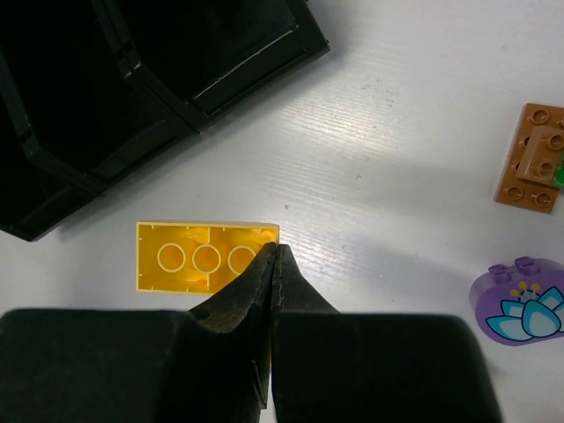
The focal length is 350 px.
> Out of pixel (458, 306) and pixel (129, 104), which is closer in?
Pixel (458, 306).
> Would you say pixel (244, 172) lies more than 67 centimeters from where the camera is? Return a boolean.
False
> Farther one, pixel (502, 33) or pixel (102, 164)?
Pixel (102, 164).
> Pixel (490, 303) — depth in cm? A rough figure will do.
21 centimeters.
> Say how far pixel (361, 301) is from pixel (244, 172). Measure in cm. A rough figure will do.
14 centimeters.
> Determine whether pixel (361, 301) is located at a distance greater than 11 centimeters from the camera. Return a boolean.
True
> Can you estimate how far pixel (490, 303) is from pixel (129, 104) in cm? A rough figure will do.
35 centimeters.
